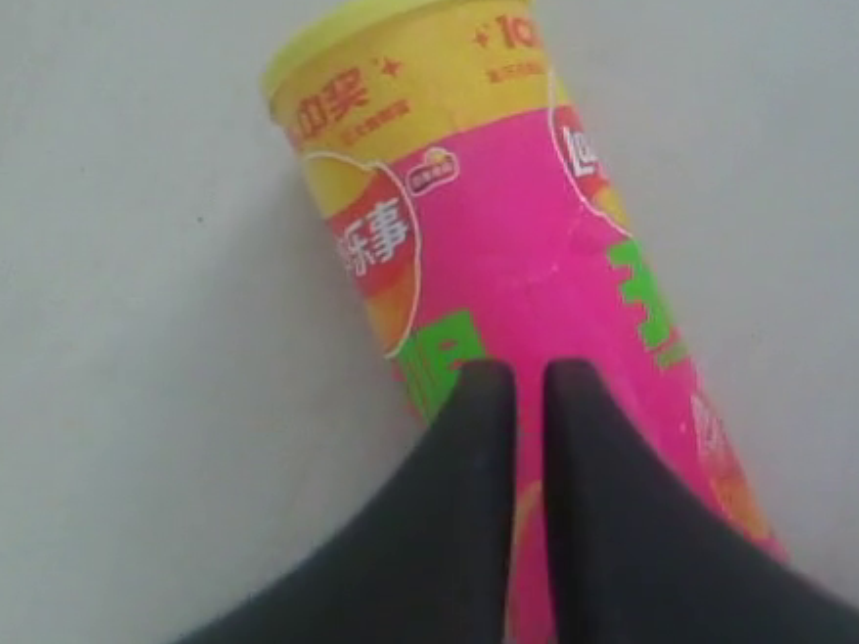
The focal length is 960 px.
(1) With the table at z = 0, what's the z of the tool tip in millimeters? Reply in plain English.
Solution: I'd estimate 135 millimeters.
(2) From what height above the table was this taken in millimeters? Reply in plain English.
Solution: The camera is at 258 millimeters.
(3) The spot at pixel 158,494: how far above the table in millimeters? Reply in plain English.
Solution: It's 0 millimeters up.
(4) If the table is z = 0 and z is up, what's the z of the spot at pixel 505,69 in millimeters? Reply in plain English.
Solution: Its height is 78 millimeters.
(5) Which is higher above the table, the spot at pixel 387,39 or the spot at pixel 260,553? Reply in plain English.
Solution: The spot at pixel 387,39 is higher.
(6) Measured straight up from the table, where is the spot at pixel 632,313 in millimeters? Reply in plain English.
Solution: Its height is 71 millimeters.
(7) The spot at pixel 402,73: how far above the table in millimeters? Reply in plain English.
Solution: Its height is 83 millimeters.
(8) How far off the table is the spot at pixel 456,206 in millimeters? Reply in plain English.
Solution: Its height is 81 millimeters.
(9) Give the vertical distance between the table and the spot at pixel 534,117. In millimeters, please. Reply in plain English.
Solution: Its height is 76 millimeters.
